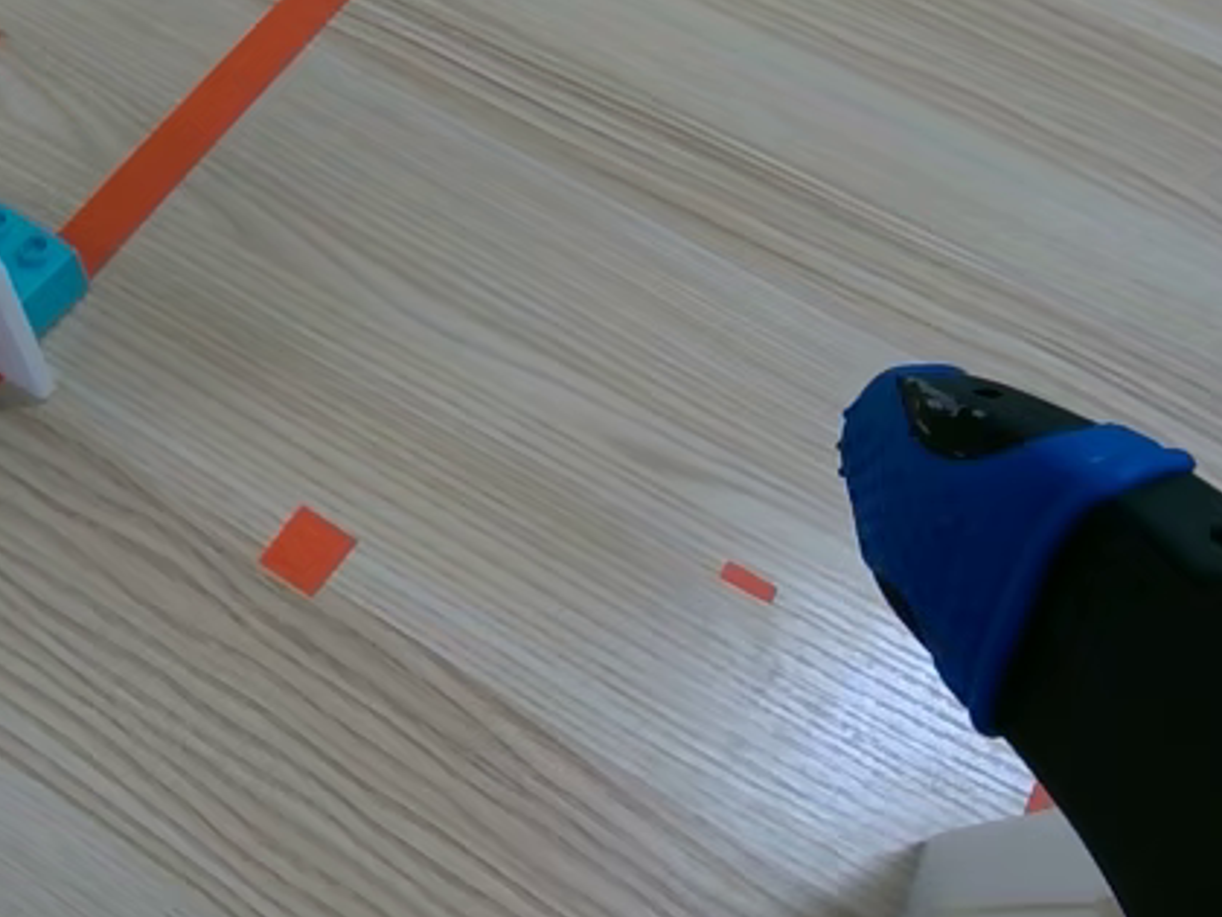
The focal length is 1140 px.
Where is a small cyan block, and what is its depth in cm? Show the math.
Position in the image: (48, 278)
Edge pixels: (11, 211), (65, 311)
Size in the image = √((65 - 11)² + (311 - 211)²) = 114 px
True size ≈ 3.3 cm
Distance from the camera = focal length · true size / size in the image = 1140 · 3.3 / 114 = 33.0 cm
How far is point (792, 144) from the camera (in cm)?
37.9
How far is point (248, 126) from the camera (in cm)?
37.2
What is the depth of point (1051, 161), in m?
0.38
